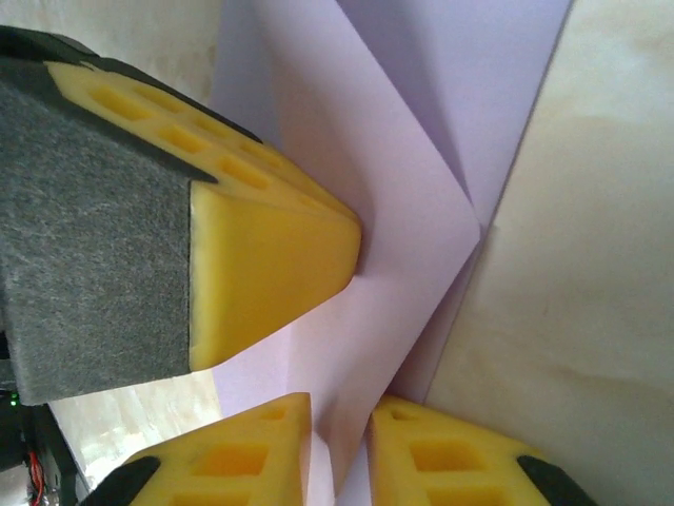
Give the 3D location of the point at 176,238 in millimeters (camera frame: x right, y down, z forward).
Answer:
(-25, -3, 64)

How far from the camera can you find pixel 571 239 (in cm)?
6.5

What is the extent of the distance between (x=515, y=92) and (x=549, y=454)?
6.2 cm

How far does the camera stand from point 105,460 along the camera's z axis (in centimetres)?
24.9

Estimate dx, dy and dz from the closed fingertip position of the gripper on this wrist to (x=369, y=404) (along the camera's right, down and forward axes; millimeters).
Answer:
(7, -2, 2)

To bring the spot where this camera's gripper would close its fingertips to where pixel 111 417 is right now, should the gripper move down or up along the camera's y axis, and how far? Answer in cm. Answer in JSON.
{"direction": "down", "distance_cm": 5.5}

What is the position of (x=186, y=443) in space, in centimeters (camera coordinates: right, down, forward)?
(-2.5, 3.1, 6.9)

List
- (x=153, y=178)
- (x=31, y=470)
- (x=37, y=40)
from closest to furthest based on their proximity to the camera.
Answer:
(x=153, y=178), (x=37, y=40), (x=31, y=470)

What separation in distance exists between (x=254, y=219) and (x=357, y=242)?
1.11 inches

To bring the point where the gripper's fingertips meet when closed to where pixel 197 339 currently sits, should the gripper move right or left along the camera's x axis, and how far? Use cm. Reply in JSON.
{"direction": "left", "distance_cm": 2.5}

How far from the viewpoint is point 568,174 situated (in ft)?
0.21

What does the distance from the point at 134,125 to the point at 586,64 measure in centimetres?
7.1

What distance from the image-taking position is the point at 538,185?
0.07m

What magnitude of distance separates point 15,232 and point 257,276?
0.04m

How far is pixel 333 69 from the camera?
0.09m

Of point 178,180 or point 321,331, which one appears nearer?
point 178,180

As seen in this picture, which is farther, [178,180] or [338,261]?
[338,261]

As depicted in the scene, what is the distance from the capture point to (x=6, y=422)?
34.2cm

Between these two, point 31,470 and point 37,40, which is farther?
point 31,470

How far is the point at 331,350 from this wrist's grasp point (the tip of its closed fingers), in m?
0.02

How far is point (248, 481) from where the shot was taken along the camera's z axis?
0.194 ft

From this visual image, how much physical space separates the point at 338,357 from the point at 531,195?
5.8 cm

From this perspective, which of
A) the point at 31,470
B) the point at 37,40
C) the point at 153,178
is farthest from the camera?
the point at 31,470

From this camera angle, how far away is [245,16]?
113mm

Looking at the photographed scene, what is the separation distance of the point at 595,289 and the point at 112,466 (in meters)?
0.28

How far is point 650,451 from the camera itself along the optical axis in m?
0.06

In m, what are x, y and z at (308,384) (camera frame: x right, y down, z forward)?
(-0.008, 0.034, 0.111)
